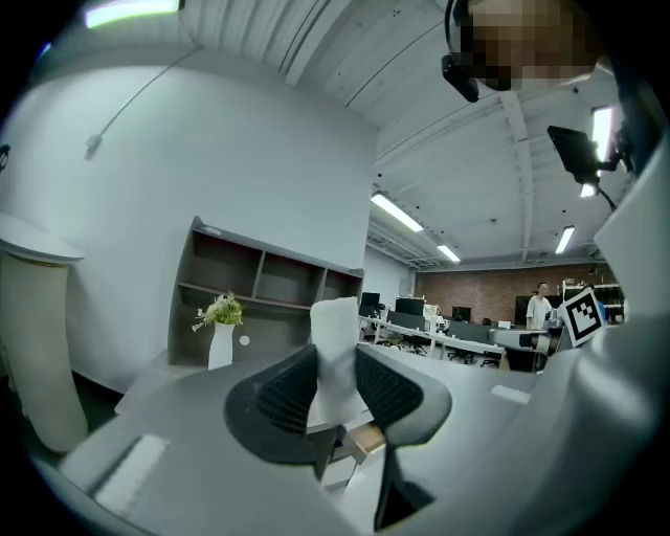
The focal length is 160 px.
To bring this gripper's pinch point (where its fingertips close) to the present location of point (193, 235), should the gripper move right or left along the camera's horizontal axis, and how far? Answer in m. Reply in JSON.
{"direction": "left", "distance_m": 0.573}

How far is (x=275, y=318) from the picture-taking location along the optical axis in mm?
742

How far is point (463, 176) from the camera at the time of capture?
1.61 m

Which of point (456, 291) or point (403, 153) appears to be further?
point (456, 291)

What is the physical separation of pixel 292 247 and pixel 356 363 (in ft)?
2.58

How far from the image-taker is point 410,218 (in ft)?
7.30

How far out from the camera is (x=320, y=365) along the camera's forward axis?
9.7 centimetres

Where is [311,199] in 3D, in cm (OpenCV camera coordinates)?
(-14.5, -40.1, 90.0)

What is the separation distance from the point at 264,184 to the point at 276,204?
0.433 ft

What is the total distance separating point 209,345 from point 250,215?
64.6 cm

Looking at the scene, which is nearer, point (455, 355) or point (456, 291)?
point (455, 355)

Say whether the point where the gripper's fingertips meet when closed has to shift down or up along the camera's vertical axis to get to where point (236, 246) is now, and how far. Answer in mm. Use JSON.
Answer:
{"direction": "up", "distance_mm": 137}

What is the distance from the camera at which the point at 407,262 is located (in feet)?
17.21

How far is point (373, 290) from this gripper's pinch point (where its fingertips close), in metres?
4.84

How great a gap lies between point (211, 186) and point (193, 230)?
0.943 feet

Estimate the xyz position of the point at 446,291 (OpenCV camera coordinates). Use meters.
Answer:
(3.736, 0.875, 4.615)

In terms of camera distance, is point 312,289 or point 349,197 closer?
point 312,289

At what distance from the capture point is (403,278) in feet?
18.20

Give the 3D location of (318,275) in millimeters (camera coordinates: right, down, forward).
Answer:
(-87, 53, 807)

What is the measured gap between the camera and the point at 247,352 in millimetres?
651

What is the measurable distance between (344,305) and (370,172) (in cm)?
141.6

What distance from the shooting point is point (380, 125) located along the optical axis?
1.31m

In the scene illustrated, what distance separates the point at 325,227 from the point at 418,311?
2.45m

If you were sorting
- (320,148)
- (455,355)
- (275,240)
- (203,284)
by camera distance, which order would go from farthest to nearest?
(455,355)
(320,148)
(275,240)
(203,284)

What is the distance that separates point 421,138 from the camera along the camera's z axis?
1.34 metres

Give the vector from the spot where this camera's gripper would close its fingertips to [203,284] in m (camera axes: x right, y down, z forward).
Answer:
(-0.583, 0.028, 0.455)

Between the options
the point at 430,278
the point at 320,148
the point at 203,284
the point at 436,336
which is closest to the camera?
the point at 203,284
